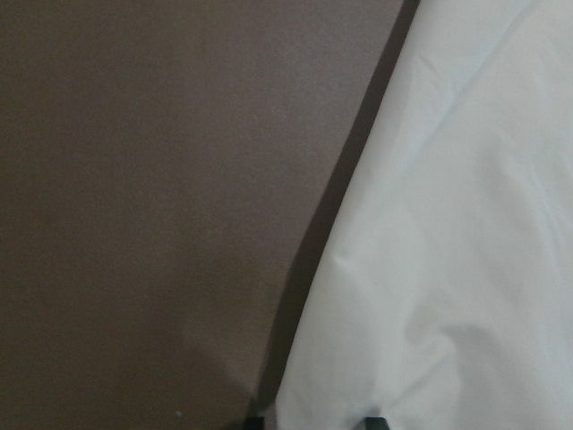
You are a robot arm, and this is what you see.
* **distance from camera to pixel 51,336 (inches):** 4.9
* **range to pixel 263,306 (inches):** 6.2
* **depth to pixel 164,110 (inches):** 5.7
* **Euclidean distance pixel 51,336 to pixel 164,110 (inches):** 3.2
